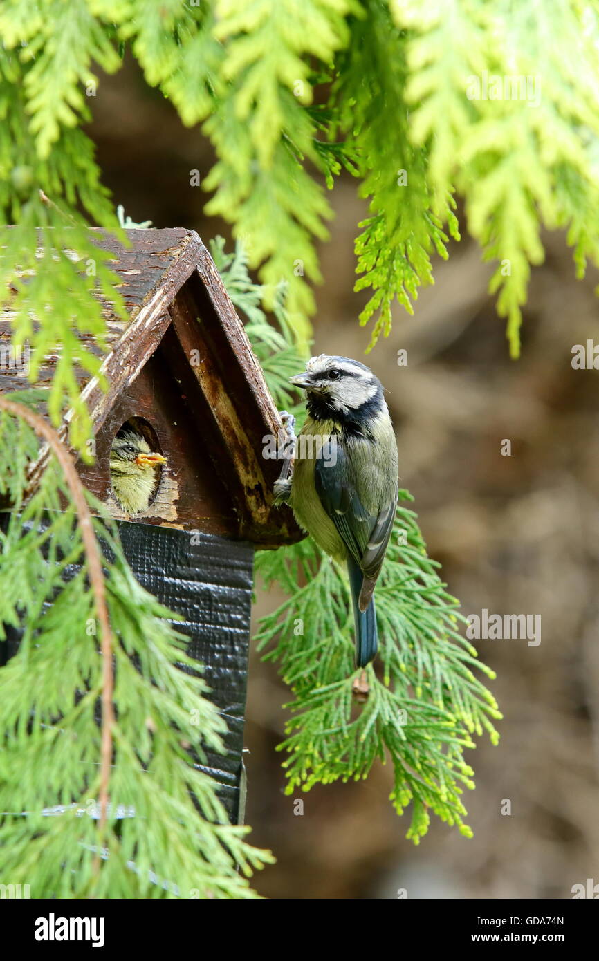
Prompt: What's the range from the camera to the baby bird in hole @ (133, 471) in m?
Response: about 0.60 m

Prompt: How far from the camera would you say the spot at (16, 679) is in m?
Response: about 0.45 m

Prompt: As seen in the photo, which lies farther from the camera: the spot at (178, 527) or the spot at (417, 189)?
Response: the spot at (178, 527)

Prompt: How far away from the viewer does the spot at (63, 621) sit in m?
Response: about 0.45 m

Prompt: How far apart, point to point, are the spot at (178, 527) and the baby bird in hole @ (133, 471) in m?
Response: about 0.03 m

